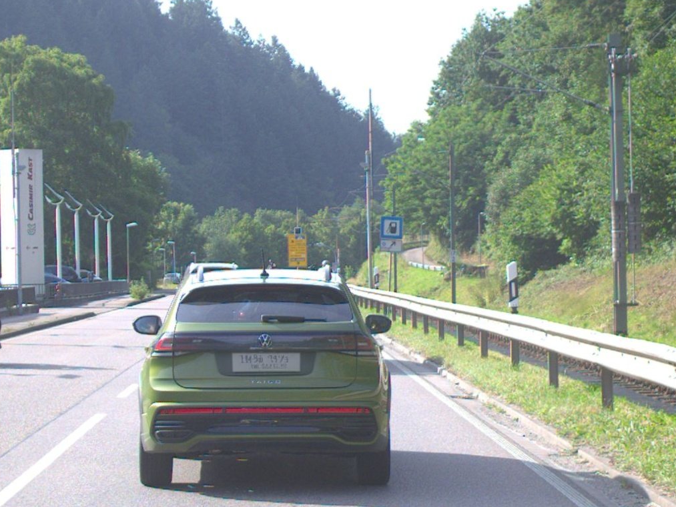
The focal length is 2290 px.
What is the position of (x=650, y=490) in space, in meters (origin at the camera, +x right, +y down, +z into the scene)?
(2.12, 1.60, 15.54)

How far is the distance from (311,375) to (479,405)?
1074 cm

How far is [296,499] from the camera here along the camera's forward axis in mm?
14888

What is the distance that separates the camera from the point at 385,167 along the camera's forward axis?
69.3m

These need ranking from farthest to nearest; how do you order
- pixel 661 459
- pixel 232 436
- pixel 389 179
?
pixel 389 179, pixel 661 459, pixel 232 436

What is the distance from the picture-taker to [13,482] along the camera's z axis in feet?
52.8

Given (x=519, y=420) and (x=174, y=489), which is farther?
(x=519, y=420)

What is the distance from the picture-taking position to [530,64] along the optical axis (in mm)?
60361

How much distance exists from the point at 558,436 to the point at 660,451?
3605 millimetres

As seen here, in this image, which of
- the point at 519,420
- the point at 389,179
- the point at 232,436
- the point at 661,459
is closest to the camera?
the point at 232,436

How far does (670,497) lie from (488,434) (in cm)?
628

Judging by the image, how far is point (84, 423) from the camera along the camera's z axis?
72.4 ft

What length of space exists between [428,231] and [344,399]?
151ft

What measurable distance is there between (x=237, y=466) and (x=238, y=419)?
38cm

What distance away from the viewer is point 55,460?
18029mm

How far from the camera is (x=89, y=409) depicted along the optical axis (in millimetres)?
24435

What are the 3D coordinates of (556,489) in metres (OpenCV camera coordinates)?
(1.52, 1.63, 15.90)

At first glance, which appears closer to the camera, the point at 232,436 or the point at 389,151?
the point at 232,436

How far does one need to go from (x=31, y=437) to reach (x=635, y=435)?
5.48 metres

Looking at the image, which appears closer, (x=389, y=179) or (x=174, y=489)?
(x=174, y=489)

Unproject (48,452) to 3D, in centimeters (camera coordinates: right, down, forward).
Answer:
(-238, 163, 1875)

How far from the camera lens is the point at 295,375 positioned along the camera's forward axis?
14.6 meters

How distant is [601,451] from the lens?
18.2 m
